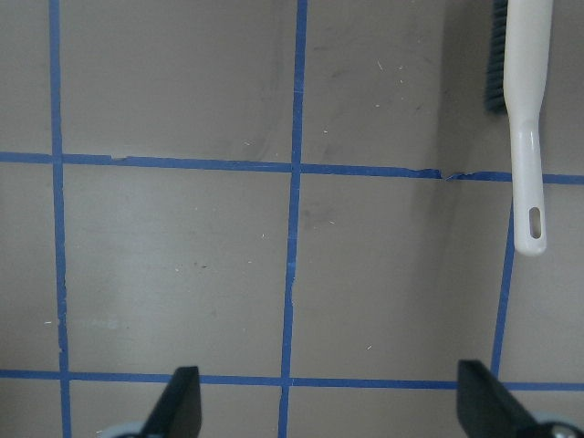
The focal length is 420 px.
Query: Tell me the distance between the spot at (330, 305) and the spot at (28, 132). Answer in centimeters. Return JSON.
Result: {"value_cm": 36.0}
Query: In three-dimensional space, how far apart are the spot at (139, 161) and the spot at (225, 330) in centimeters? Return JSON.
Result: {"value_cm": 20.3}
Query: Are the camera and the spot at (28, 132) separated by more than 27 centimeters? Return JSON.
Result: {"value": true}
Query: Estimate the distance between the camera and the spot at (143, 388). Answer in centimeters. Return JSON.
Result: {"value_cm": 47.4}
Query: Give an estimate of the distance between the spot at (347, 310) and the spot at (143, 388). Answer in centimeters. Return JSON.
Result: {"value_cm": 24.4}
